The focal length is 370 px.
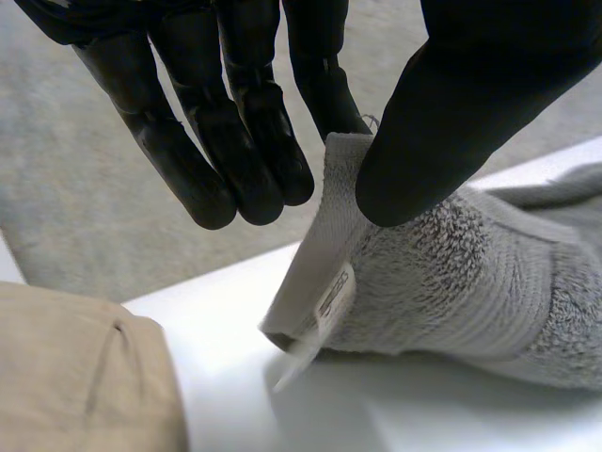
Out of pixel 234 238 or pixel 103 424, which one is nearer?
pixel 103 424

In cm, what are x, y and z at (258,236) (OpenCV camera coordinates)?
(-7.6, 1.3, 64.4)

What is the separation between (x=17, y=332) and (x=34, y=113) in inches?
18.20

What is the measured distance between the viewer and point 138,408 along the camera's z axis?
0.190 m

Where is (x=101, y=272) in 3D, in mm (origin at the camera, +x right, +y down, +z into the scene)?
(-328, 71, 600)

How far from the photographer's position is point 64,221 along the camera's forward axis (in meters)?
0.575

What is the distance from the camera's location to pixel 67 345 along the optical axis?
219mm

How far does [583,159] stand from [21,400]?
0.856 metres

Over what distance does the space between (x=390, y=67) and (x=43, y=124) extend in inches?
22.28

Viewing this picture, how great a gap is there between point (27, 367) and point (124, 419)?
58 mm

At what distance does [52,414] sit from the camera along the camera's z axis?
0.164 metres

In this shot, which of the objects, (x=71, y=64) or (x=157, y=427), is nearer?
(x=157, y=427)

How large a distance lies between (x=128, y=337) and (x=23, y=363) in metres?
0.077

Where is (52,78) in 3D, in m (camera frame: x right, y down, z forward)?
(-0.366, -0.221, 0.536)

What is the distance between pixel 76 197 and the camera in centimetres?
57.3

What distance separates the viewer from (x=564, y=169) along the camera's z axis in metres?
0.660

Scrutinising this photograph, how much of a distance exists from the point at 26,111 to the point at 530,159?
34.85 inches

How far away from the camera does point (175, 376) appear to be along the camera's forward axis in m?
0.237

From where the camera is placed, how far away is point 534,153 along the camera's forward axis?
734mm

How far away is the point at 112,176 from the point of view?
0.578 meters

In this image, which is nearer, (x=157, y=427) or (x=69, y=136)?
(x=157, y=427)
